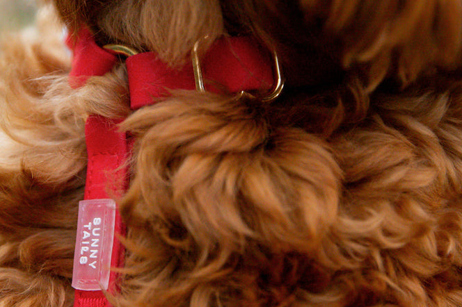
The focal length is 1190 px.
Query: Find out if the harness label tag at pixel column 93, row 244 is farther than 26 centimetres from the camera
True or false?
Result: True.
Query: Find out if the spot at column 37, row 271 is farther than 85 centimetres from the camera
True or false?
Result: False.
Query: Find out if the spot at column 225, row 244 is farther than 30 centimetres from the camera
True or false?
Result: True.
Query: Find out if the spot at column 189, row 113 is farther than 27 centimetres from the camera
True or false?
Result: True.
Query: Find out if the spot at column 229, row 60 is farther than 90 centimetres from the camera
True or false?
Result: False.
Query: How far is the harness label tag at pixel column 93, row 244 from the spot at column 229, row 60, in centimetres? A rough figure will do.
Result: 8 centimetres or so.
